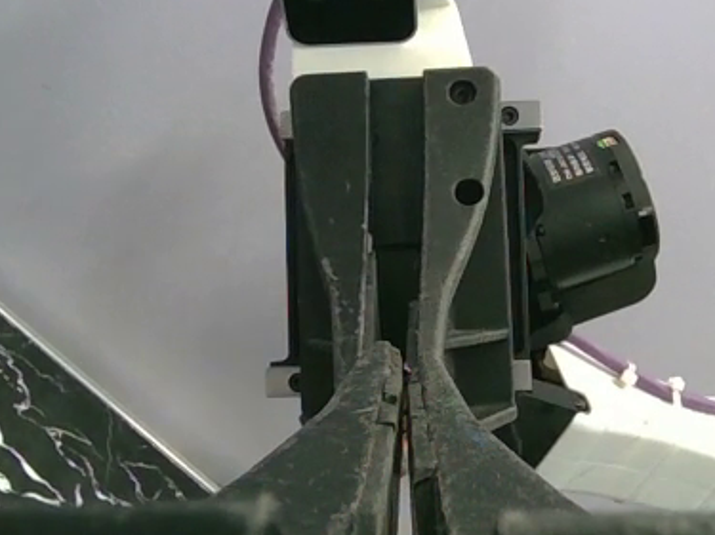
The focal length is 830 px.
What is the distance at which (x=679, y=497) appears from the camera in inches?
15.96

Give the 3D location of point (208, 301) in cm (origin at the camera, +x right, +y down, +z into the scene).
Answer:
(-13.0, 3.0, 74.1)

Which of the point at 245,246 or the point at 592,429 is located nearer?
the point at 592,429

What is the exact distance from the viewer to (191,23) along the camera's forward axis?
0.643 metres

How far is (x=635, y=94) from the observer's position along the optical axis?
0.637 metres

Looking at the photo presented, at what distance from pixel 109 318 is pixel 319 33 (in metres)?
0.547

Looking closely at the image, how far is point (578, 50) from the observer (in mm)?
626

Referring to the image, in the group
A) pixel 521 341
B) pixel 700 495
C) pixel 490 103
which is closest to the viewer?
pixel 490 103

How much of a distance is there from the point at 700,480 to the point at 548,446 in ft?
0.305

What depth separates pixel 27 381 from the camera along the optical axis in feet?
2.198

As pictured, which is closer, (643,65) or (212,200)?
(643,65)

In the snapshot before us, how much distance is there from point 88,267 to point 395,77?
536mm

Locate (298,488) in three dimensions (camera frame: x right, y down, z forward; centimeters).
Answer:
(-0.6, 2.2, 8.3)

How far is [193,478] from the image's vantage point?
2.478 ft

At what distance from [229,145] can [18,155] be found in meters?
0.174

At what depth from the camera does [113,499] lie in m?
0.657

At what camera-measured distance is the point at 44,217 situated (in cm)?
71.6

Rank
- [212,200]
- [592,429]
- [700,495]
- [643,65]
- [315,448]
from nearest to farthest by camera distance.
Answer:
[315,448]
[592,429]
[700,495]
[643,65]
[212,200]

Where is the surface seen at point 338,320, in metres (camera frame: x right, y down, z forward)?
(-0.004, 0.012, 0.186)

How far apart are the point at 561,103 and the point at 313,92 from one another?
0.453 meters

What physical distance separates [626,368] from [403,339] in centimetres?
20.9

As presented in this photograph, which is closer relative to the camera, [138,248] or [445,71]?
[445,71]

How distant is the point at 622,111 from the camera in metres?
0.644
